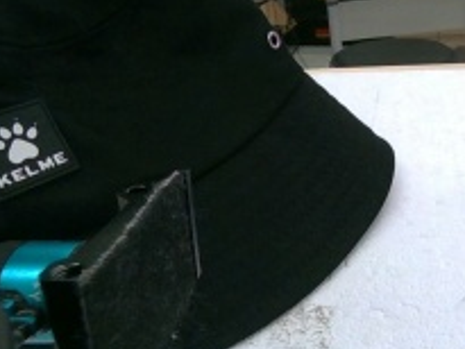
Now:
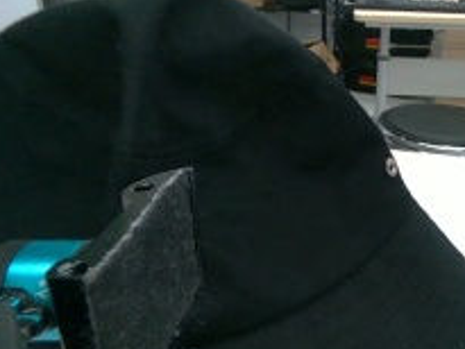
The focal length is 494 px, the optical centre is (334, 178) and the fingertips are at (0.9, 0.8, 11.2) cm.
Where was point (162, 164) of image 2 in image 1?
[20, 53]
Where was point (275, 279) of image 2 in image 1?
[160, 159]
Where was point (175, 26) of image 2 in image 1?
out of view
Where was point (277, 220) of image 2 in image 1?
[159, 104]
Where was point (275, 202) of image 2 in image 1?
[155, 87]
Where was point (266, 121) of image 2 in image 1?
[135, 7]
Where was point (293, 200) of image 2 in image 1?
[174, 83]
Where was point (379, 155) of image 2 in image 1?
[259, 28]
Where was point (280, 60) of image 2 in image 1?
out of view
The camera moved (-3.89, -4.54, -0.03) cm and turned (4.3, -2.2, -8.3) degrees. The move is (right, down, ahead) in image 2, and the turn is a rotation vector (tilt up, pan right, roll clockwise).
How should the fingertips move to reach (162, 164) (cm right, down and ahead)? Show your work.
Same point in image 1: (20, 53)
Lens distortion: small
Without the rotation = (20, 53) rotated by (-4.3, 2.2, 8.3) degrees = (69, 53)
Shift in y = 53 − 164 = -111 px
Pixels from centre = 53 − 178 = -125 px
Depth = (focal length × move down − pixels from centre × move ahead) ÷ shift = (494 × (-4.54) − (-125) × (-0.03)) ÷ (-111) = (-2242.76 − 3.75) ÷ (-111) = -2246.51 ÷ (-111) = 20.2 cm
Right of the camera = (x − centre x) × depth ÷ focal length = (162 − 334) × 20.2 ÷ 494 = -7.0 cm
Down from the camera = (y − centre y) × depth ÷ focal length = (164 − 178) × 20.2 ÷ 494 = -0.6 cm
Offset = (right, down, depth) − fingertips = (-7.0, -0.6, 20.2) − (0.9, 0.8, 11.2) = (-7.9, -1.4, 9.0) cm
If I closed now, would that point be between the fingertips? no
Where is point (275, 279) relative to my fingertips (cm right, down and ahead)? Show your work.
Same point in image 1: (160, 159)
Lens distortion: small
Without the rotation = (160, 159) rotated by (-4.3, 2.2, 8.3) degrees = (183, 173)
Shift in y = 173 − 279 = -106 px
Pixels from centre = 173 − 178 = -5 px
Depth = (focal length × move down − pixels from centre × move ahead) ÷ shift = (494 × (-4.54) − (-5) × (-0.03)) ÷ (-106) = (-2242.76 − 0.15) ÷ (-106) = -2242.91 ÷ (-106) = 21.2 cm
Right of the camera = (x − centre x) × depth ÷ focal length = (275 − 334) × 21.2 ÷ 494 = -2.5 cm
Down from the camera = (y − centre y) × depth ÷ focal length = (279 − 178) × 21.2 ÷ 494 = 4.3 cm
Offset = (right, down, depth) − fingertips = (-2.5, 4.3, 21.2) − (0.9, 0.8, 11.2) = (-3.4, 3.5, 10.0) cm
If I closed now, would that point be between the fingertips? no
